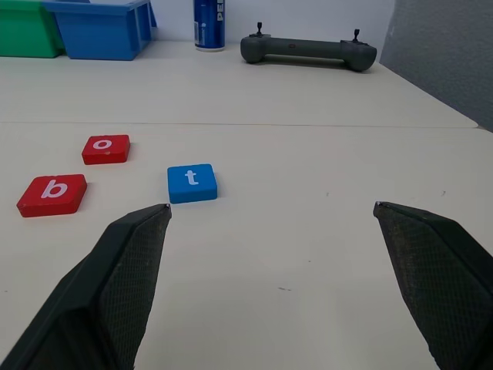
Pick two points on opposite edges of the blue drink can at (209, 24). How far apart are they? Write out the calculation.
Physical span ≈ 5.7 cm
Opposite edges: (194, 24), (224, 24)
Span in pixels = 224 - 194 = 30 px
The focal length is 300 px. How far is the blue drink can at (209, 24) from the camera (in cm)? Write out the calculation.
Distance = focal length × physical span / span in pixels = 300 × 5.7 / 30 = 57.0 cm
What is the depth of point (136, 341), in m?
0.073
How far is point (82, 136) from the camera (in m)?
0.272
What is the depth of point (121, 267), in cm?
6.5
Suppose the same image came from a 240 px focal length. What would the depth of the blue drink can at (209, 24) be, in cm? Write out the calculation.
Distance = focal length × physical span / span in pixels = 240 × 5.7 / 30 = 45.6 cm
